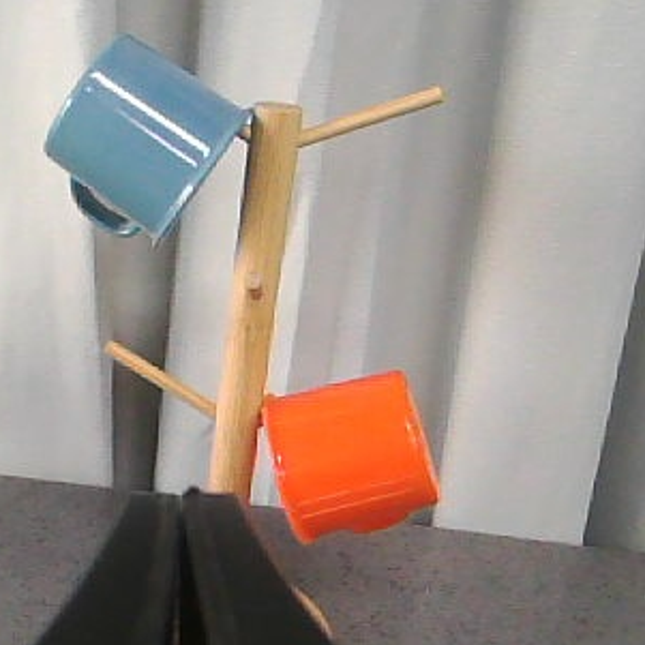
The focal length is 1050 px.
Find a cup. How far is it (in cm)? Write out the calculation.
Pixel: (142, 131)
Opposite edges: (68, 96), (198, 186)
Apparent size = √((198 − 68)² + (186 − 96)²) = 158 px
Physical size ≈ 6.9 cm
Distance = focal length × physical size / apparent size = 1050 × 6.9 / 158 = 45.9 cm
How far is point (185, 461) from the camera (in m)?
0.698
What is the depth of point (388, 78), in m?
0.600
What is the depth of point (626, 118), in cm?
57.0
